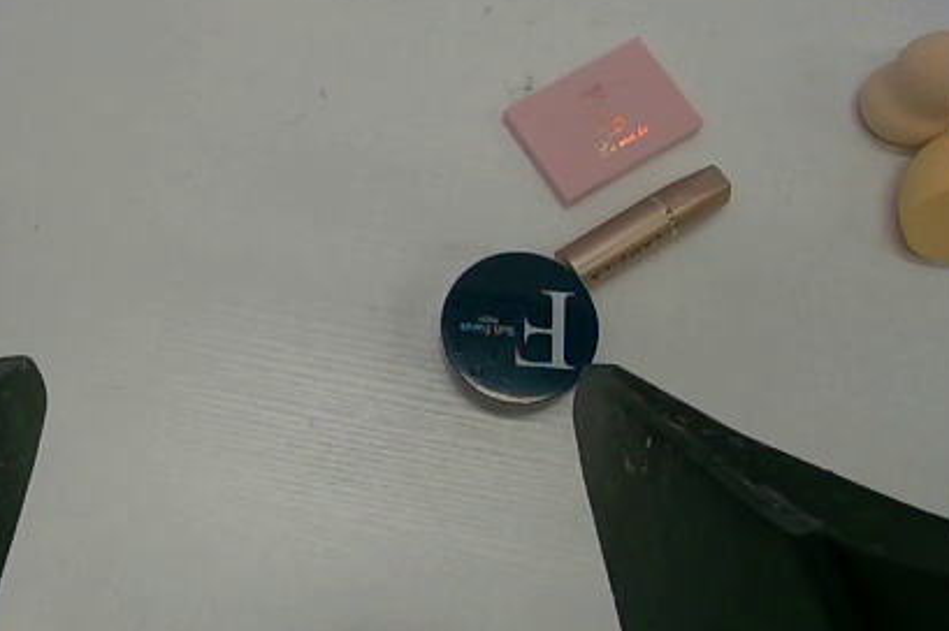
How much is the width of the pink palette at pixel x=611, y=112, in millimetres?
51 millimetres.
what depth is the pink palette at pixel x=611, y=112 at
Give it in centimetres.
40.6 centimetres.
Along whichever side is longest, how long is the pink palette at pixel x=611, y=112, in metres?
0.076 metres.
